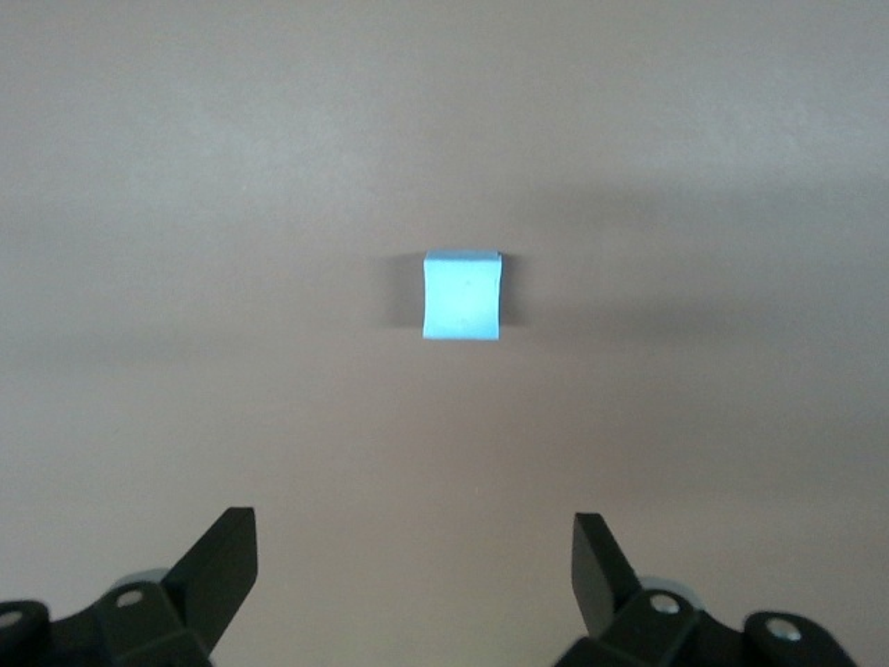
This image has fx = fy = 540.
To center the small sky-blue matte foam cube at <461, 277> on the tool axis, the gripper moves 2.0 centimetres right and 8.8 centimetres up.
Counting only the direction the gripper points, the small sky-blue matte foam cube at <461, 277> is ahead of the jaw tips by 25.4 centimetres.
